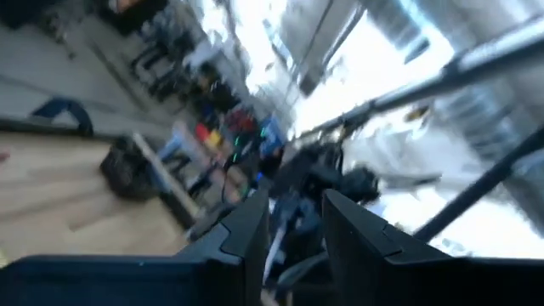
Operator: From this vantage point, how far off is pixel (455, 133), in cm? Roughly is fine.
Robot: approximately 277 centimetres
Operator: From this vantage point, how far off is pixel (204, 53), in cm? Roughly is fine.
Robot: approximately 495 centimetres
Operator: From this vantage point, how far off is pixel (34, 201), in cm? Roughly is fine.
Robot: approximately 38 centimetres
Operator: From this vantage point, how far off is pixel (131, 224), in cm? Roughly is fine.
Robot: approximately 54 centimetres
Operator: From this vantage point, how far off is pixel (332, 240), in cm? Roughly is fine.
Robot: approximately 9 centimetres
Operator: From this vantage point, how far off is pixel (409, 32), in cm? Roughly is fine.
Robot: approximately 251 centimetres
